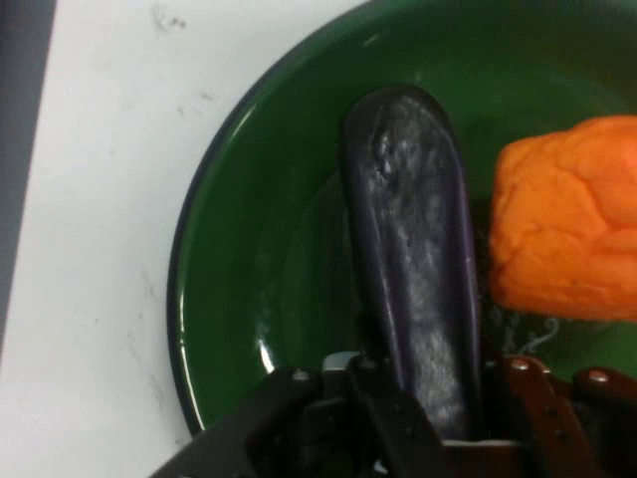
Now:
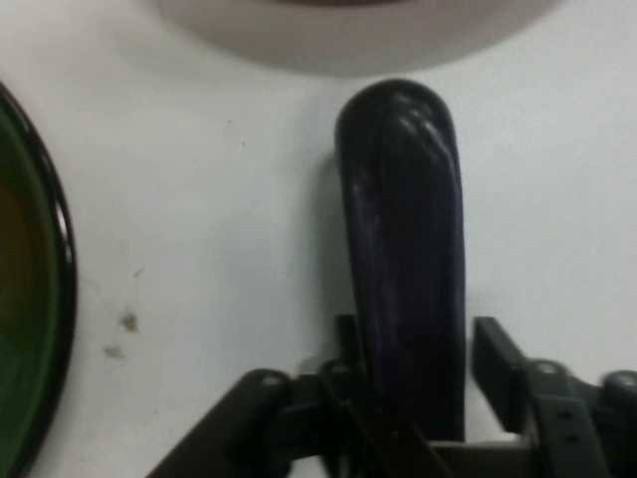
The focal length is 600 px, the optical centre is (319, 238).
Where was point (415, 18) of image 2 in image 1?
out of view
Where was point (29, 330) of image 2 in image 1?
out of view
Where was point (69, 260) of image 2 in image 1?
out of view
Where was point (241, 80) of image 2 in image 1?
out of view
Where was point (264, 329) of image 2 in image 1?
out of view
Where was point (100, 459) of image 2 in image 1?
out of view
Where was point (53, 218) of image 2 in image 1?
out of view
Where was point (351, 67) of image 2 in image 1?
out of view
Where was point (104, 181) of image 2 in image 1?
out of view
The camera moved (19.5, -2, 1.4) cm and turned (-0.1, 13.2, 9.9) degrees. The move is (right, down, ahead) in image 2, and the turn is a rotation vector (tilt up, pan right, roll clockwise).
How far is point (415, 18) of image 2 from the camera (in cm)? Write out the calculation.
In image 1: out of view, so can't triangulate
Estimated depth ≈ 24.0 cm
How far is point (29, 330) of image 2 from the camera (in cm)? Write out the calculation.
In image 1: out of view, so can't triangulate
Estimated depth ≈ 21.4 cm
